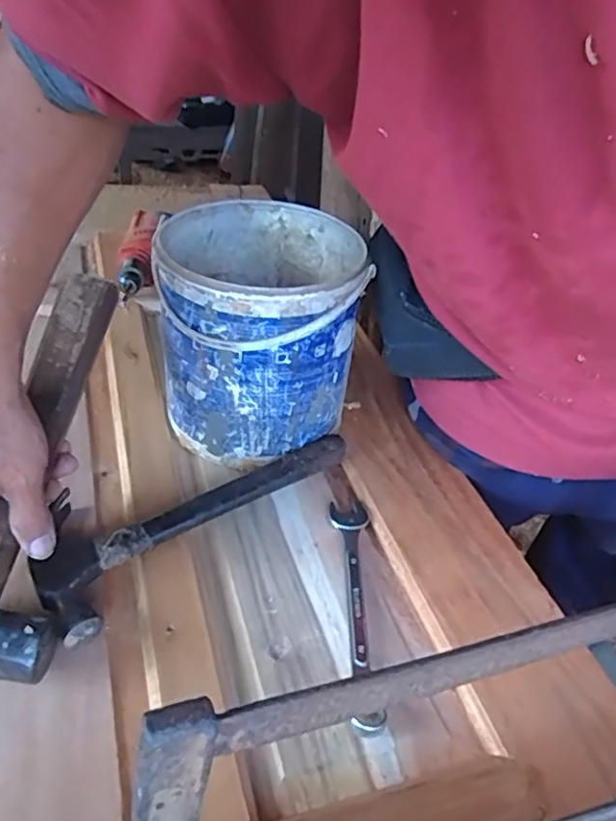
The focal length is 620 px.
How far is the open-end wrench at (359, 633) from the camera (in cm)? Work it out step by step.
Edges: (348, 511), (372, 733)
Real size across the line of sight ≈ 16.7 cm
Apparent size = √((372 - 348)² + (733 - 511)²) = 223 px
Depth = focal length · real size / apparent size = 620 · 16.7 / 223 = 46.4 cm
